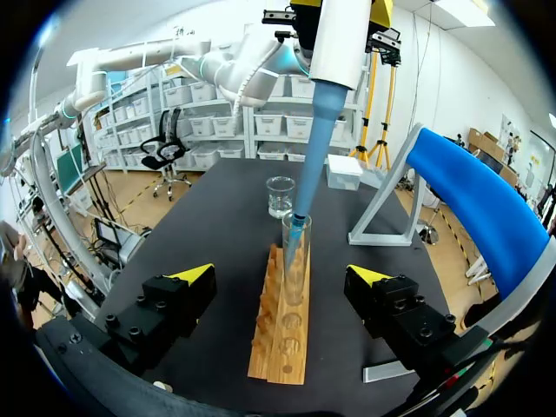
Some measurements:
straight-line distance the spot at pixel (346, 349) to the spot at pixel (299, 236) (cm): 22
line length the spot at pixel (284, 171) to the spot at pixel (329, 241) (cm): 35
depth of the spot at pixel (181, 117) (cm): 187
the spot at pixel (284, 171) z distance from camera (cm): 65
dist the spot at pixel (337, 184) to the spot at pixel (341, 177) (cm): 3
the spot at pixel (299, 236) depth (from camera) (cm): 13
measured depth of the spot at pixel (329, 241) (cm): 38
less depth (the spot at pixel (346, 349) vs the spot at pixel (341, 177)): spot at pixel (346, 349)
